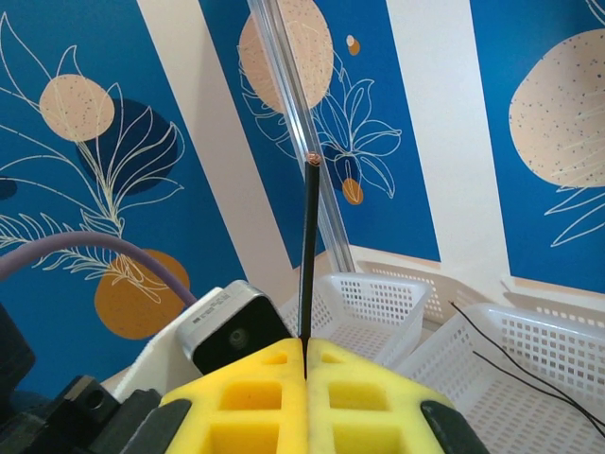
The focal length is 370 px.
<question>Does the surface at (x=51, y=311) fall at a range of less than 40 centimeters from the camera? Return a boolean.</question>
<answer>False</answer>
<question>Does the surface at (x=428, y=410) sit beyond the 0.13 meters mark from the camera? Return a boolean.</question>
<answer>False</answer>
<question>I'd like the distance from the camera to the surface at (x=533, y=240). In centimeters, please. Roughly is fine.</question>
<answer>51 centimeters</answer>
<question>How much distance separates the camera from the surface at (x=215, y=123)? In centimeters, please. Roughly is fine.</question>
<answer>71 centimeters</answer>
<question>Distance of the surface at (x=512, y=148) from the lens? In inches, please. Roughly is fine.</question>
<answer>19 inches</answer>
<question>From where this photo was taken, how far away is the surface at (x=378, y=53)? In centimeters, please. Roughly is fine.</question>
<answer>59 centimeters</answer>
